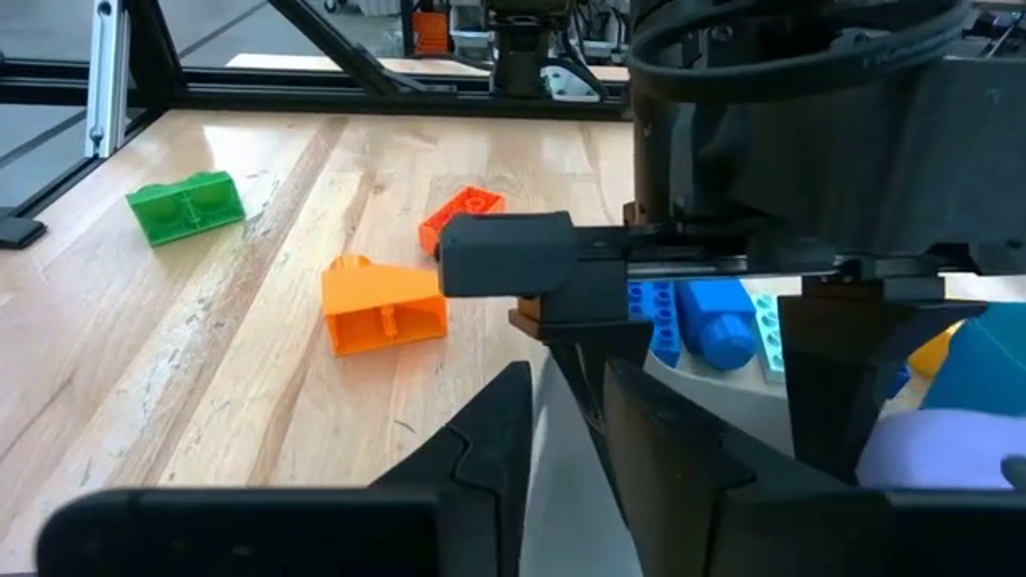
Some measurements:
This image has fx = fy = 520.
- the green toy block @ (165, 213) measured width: 0.035 m
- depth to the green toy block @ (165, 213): 0.344 m
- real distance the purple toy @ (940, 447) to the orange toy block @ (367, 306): 0.237 m
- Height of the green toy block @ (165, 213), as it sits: 0.031 m
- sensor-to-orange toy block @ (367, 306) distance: 0.267 m
